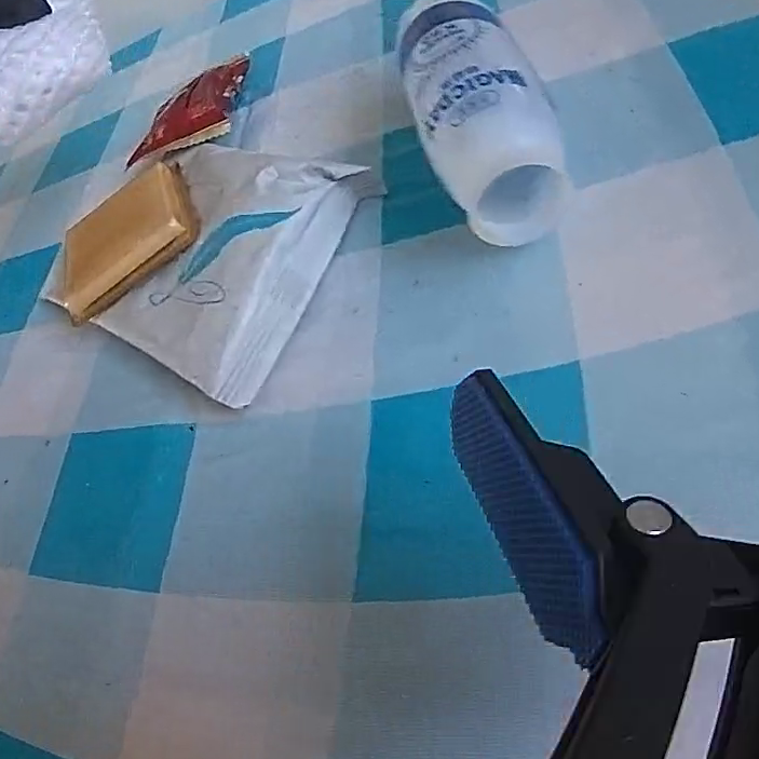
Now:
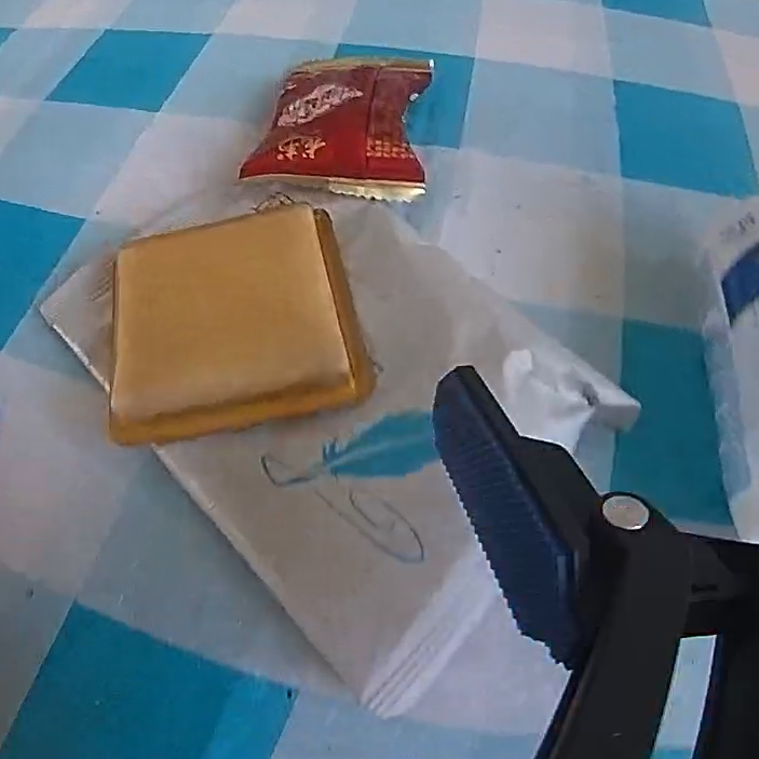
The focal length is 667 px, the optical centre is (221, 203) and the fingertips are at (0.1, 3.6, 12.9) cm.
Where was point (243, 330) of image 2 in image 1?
[123, 234]
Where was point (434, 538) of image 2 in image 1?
[229, 284]
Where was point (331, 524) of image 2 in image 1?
[182, 307]
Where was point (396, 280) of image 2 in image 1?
[210, 173]
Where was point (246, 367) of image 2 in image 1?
[128, 252]
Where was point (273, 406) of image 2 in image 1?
[150, 265]
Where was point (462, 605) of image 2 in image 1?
[265, 320]
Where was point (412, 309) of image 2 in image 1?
[218, 182]
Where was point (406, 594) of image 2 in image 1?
[219, 321]
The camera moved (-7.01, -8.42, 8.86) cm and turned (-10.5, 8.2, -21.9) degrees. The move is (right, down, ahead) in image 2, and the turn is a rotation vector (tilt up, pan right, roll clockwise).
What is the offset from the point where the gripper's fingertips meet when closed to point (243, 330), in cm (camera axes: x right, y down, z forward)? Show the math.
Match in image 1: (123, 234)
Lens distortion: small
Corrected for the turn = (123, 234) rotated by (10.5, -8.2, 21.9) degrees = (42, 53)
Parallax in y = 53 - 330 = -277 px
Pixels from centre = 53 - 203 = -150 px
Depth = (focal length * move down - pixels from centre * move ahead) / parallax = (667 * (-8.42) - (-150) * 8.86) / (-277) = (-5616.14 - (-1329)) / (-277) = -4287.14 / (-277) = 15.5 cm
Right of the camera = (x - centre x) * depth / focal length = (243 - 221) * 15.5 / 667 = 0.5 cm
Down from the camera = (y - centre y) * depth / focal length = (330 - 203) * 15.5 / 667 = 3.0 cm
Offset = (right, down, depth) - fingertips = (0.5, 3.0, 15.5) - (0.1, 3.6, 12.9) = (0.4, -0.6, 2.6) cm
Between the fingers? no
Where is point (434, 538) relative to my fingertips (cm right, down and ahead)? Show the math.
Match in image 1: (229, 284)
Lens distortion: too large to triangulate
Estimated depth ≈ 11.5 cm
Right of the camera ≈ 4.2 cm
Down from the camera ≈ 6.6 cm
Offset = (right, down, depth) - fingertips = (4.2, 6.6, 11.5) - (0.1, 3.6, 12.9) = (4.1, 3.0, -1.4) cm
Between the fingers? no
